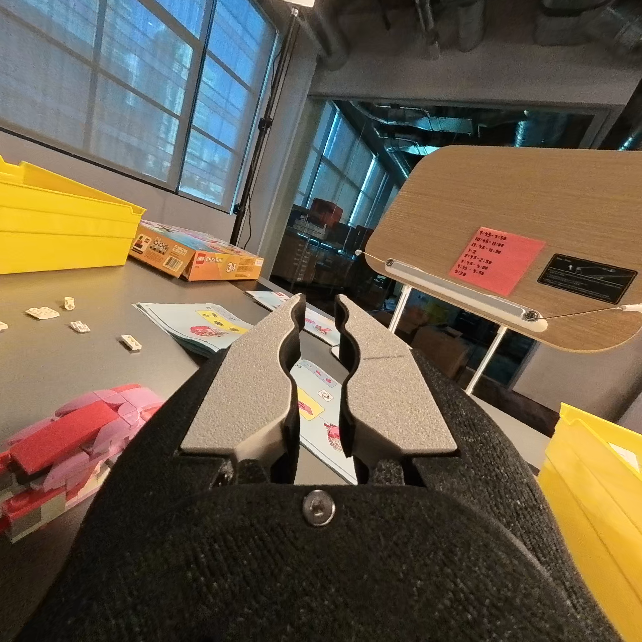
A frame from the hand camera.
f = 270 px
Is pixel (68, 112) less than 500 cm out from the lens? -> yes
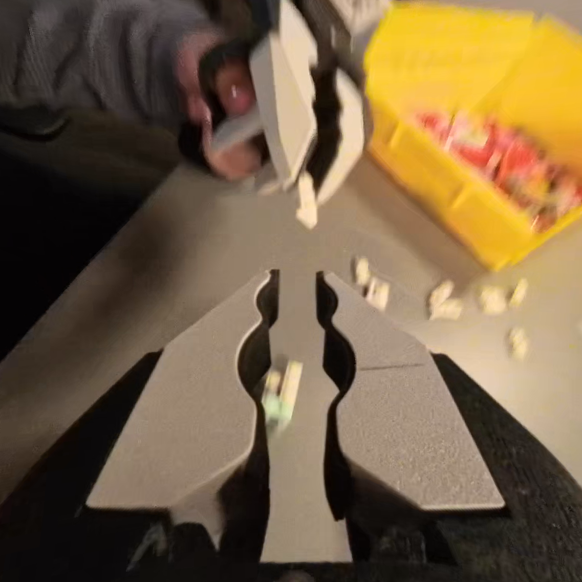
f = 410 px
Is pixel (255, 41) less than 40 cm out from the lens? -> yes
